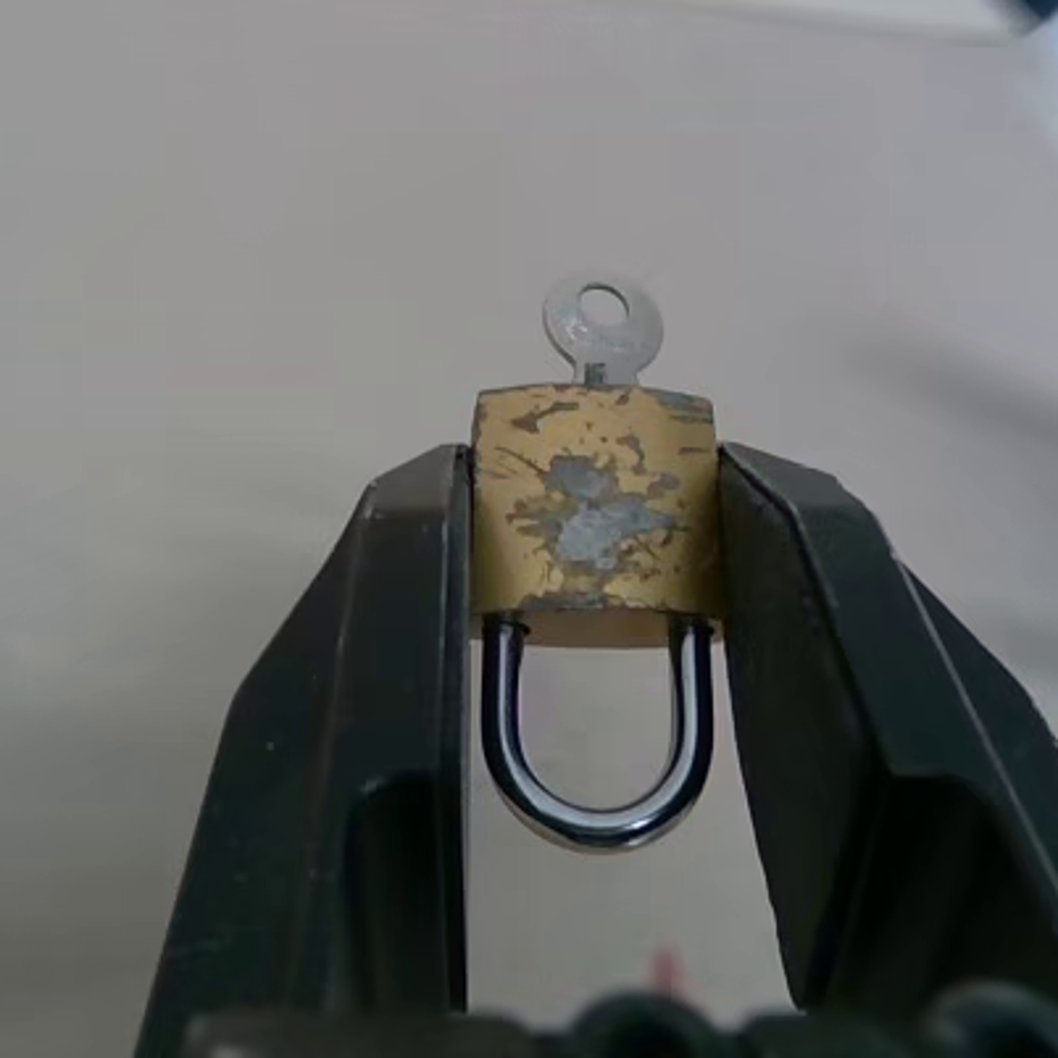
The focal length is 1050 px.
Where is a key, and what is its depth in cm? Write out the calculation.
Position in the image: (598, 330)
Edge pixels: (546, 331), (661, 331)
Size in the image = 661 − 546 = 115 px
Actual size ≈ 1.2 cm
Depth = focal length × actual size / size in the image = 1050 × 1.2 / 115 = 11.0 cm
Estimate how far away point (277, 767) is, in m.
0.063
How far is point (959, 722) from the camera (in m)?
0.064
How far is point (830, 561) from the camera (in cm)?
7.4
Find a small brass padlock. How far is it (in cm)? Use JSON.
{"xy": [593, 511], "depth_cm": 9.1}
